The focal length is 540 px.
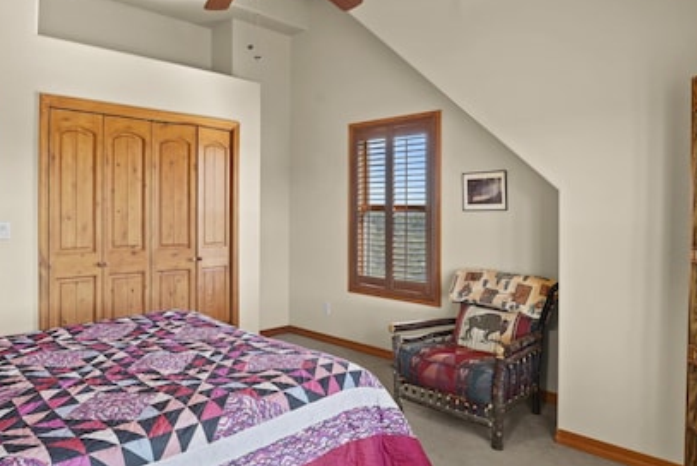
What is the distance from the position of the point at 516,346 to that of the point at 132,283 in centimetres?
285

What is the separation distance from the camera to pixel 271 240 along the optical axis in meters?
5.86

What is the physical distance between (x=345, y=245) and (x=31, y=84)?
3053 mm

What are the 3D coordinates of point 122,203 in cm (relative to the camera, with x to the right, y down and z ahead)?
(-172, -23, 405)

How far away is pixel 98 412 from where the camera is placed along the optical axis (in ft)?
5.69

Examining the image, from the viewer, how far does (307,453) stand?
1.96 metres

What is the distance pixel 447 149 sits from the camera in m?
4.59

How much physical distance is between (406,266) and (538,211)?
1377 millimetres

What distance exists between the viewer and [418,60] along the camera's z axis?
381cm

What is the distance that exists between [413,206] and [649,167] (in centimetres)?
224

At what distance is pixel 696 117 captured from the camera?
2.46 meters

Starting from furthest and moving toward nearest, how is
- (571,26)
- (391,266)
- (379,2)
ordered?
(391,266), (379,2), (571,26)

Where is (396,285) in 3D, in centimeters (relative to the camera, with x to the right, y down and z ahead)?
(45, 49, 505)

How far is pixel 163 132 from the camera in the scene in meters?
4.27

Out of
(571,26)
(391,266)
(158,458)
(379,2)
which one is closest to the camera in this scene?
(158,458)

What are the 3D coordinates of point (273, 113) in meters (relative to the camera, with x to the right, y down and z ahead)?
(-0.82, -1.29, 5.81)

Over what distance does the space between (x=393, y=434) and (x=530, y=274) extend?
2.23 m

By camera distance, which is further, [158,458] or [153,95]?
[153,95]

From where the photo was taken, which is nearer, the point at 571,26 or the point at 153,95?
the point at 571,26

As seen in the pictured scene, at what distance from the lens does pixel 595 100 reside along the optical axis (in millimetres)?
3071

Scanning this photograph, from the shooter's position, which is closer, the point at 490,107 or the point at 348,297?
the point at 490,107

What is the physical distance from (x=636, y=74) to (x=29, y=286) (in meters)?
3.93

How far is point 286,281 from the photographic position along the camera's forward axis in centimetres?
601
